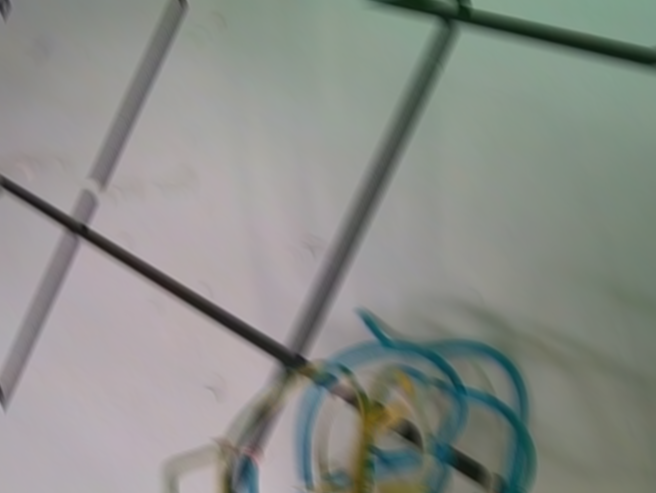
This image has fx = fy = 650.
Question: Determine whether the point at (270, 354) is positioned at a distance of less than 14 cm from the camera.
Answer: no

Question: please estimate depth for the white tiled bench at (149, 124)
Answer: 21.9 cm

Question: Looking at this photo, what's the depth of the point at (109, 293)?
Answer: 21.1 cm

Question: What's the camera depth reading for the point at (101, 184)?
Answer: 22.4 cm

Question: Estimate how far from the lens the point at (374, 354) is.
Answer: 16.1 cm

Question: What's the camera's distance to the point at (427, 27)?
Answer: 17.5 cm

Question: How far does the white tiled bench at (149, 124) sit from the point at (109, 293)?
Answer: 5.7 cm

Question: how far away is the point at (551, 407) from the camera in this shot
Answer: 13.8 cm

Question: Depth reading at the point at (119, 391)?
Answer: 20.0 cm

